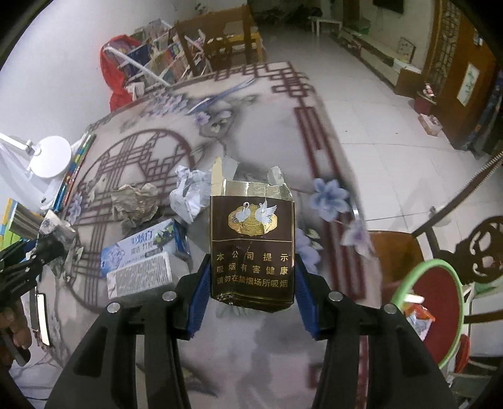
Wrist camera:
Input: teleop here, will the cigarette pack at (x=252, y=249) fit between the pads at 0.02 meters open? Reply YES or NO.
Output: NO.
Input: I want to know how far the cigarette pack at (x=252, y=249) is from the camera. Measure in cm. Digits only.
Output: 10.5
